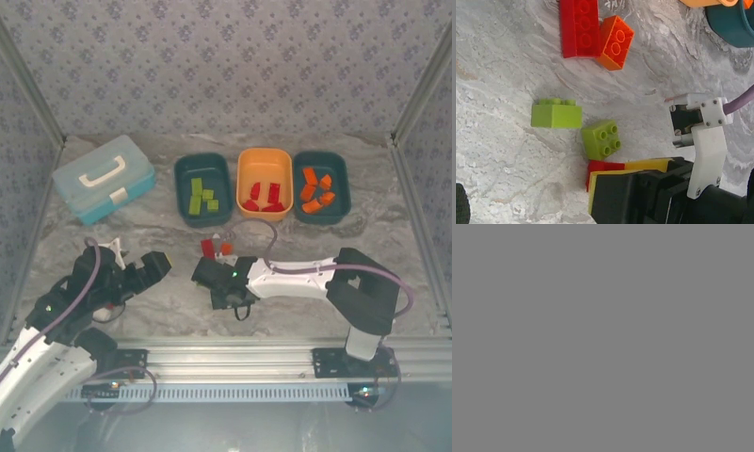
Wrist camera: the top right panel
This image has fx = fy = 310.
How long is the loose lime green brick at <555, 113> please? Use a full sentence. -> Physically, the loose lime green brick at <555, 113> is about 4.3cm in length.
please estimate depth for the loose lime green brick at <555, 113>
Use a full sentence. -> Relative to the camera, the loose lime green brick at <555, 113> sits at a depth of 25.0cm.
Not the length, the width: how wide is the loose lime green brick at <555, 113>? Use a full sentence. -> The width across the loose lime green brick at <555, 113> works out to 2.5cm.
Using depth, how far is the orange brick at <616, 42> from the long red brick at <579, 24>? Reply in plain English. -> Straight-line distance, the orange brick at <616, 42> to the long red brick at <579, 24>: 5.2cm.
